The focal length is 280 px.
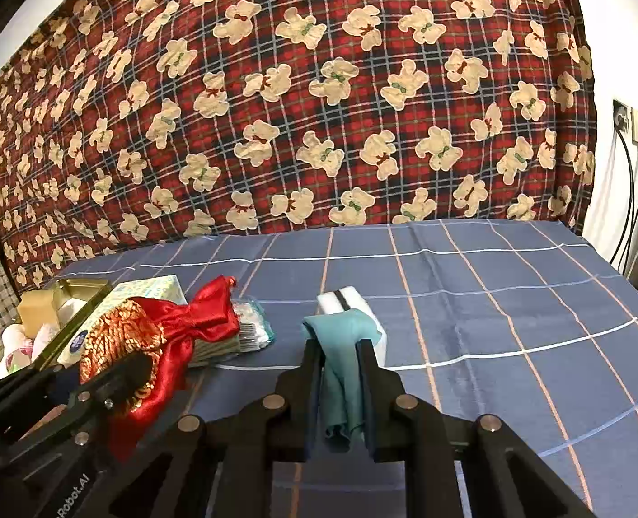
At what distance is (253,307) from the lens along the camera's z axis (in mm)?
242

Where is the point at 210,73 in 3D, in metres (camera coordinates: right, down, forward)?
(-0.167, -0.283, 0.329)

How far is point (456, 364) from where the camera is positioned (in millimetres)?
181

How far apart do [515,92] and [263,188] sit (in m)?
0.457

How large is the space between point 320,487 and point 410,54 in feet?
1.629

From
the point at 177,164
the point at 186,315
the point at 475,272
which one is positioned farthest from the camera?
the point at 177,164

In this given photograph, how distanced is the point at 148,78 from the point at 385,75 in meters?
0.381

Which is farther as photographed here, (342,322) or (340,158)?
(340,158)

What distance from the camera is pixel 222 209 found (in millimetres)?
455

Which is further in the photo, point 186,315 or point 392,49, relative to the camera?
point 392,49

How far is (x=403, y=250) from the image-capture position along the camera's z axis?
354 mm

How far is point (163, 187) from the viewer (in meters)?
0.427

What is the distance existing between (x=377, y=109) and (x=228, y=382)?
1.295 ft

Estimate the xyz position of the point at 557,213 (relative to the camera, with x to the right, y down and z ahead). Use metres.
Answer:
(0.452, -0.097, 0.379)

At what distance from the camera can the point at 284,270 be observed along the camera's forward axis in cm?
34.6

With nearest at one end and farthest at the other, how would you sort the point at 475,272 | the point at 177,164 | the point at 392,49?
the point at 475,272
the point at 392,49
the point at 177,164

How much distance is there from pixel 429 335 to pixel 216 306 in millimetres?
169

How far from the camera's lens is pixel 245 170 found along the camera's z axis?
0.417 meters

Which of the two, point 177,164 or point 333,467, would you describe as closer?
point 333,467

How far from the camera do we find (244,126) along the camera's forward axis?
37.9cm

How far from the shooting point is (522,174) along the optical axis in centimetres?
37.1

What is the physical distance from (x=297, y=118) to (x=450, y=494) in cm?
42.8

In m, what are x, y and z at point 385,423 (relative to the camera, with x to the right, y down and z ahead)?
(0.018, 0.047, 0.068)
